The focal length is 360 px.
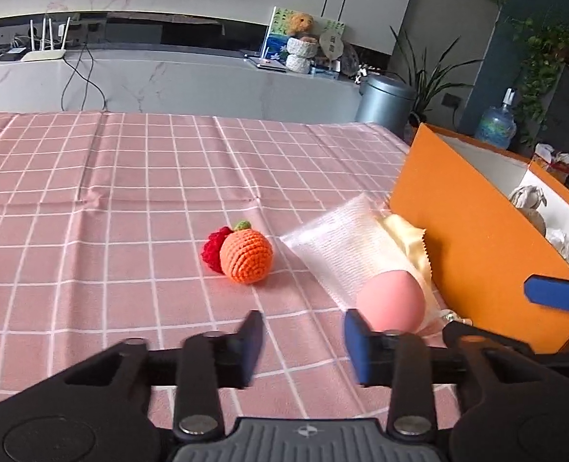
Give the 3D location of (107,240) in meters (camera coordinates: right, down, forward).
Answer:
(-0.153, 0.008, 0.290)

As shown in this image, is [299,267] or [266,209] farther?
[266,209]

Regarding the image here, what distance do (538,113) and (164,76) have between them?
2536mm

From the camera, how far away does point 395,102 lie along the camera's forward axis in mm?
1542

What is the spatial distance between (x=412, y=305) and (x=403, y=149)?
48.6 cm

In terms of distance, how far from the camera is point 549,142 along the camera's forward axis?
231.6 centimetres

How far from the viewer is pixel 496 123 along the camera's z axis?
217.1cm

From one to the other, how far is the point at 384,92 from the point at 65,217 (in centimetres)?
152.1

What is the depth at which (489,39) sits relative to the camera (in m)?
1.978

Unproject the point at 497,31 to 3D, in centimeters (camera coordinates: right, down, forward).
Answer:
(144.1, -138.6, 192.7)

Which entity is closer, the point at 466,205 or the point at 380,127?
the point at 466,205

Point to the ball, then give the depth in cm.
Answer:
[390, 301], 24.9 cm

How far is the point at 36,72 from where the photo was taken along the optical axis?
1131mm

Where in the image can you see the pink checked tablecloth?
(85, 223)

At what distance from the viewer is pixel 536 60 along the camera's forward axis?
2019mm

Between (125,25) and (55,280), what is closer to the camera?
(55,280)

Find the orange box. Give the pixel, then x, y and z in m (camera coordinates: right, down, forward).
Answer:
(475, 238), at (0.168, 0.006, 0.291)

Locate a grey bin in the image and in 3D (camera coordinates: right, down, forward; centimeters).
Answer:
(385, 100), at (45.4, -59.4, 154.3)

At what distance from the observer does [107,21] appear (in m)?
1.334

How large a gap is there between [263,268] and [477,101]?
2618 millimetres

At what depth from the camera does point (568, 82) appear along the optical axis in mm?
2002

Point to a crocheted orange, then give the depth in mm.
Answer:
(246, 259), 269 mm
